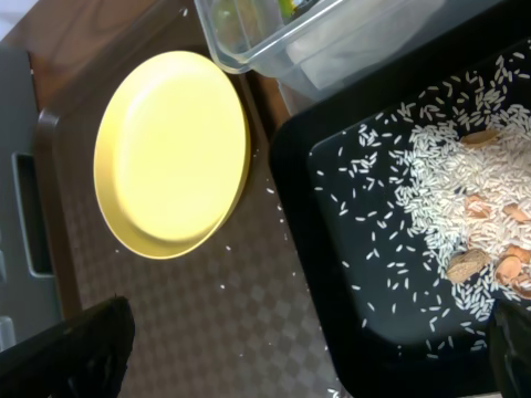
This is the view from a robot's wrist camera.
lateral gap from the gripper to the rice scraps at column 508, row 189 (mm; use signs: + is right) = 119
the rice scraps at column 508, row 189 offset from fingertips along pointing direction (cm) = 12
